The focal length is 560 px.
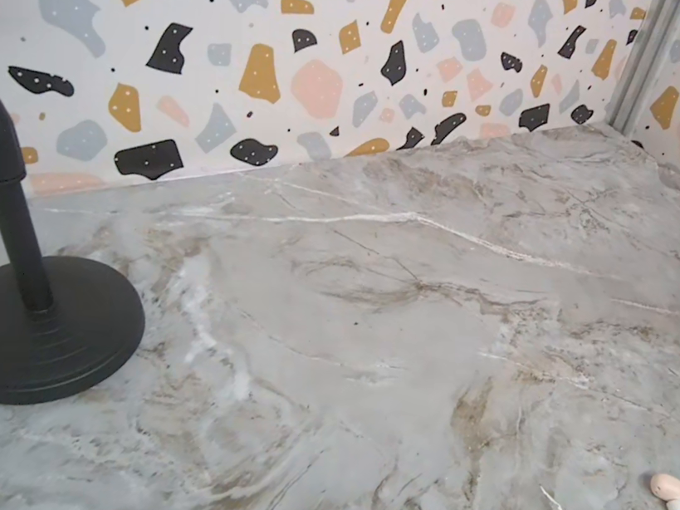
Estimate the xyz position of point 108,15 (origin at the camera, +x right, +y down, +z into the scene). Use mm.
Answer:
(-178, -173, 486)

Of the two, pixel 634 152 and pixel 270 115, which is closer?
pixel 270 115

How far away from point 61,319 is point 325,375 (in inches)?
6.71

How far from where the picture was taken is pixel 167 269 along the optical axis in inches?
17.88

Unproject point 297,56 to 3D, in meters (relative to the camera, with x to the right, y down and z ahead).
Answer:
(-0.037, -0.178, 0.573)

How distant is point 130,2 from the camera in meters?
0.487

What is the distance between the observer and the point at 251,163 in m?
0.615

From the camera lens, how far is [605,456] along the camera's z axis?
355mm

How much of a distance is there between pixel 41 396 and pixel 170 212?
0.196m

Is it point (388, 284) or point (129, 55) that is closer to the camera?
point (388, 284)

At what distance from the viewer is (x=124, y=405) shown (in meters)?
0.358

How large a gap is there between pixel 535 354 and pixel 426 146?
0.314 meters

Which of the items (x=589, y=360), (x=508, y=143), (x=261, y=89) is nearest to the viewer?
(x=589, y=360)

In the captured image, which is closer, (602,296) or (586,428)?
(586,428)

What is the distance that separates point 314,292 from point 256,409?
11.4cm

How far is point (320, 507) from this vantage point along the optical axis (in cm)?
31.5

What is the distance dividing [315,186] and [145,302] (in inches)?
8.22

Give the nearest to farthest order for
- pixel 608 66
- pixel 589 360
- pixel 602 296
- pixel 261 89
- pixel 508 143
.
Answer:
pixel 589 360, pixel 602 296, pixel 261 89, pixel 508 143, pixel 608 66

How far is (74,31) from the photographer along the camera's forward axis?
48.2 cm

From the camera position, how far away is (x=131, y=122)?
54.0 centimetres

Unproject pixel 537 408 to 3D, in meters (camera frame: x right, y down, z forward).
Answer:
(0.144, 0.105, 0.381)

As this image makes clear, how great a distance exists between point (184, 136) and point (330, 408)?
12.35 inches

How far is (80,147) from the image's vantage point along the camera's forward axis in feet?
1.749
